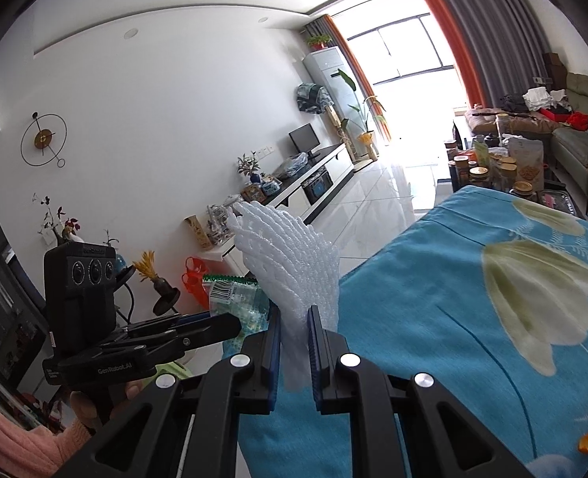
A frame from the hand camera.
**Question:** Point to a flowered cloth. If something is missing from the image, reply 'absent'.
**Answer:** <428, 298>

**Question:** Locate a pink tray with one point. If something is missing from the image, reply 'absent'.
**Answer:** absent

**Question:** How far from the camera would you say the spot at pixel <428, 138> is?
**Answer:** 2.85 metres

**Question:** When you look at this picture and think about how far things are from the camera, which would you say is nearer, the spot at pixel <175, 286> or the wrapper at <231, 294>? If something is missing from the image, reply 'absent'.
**Answer:** the wrapper at <231, 294>

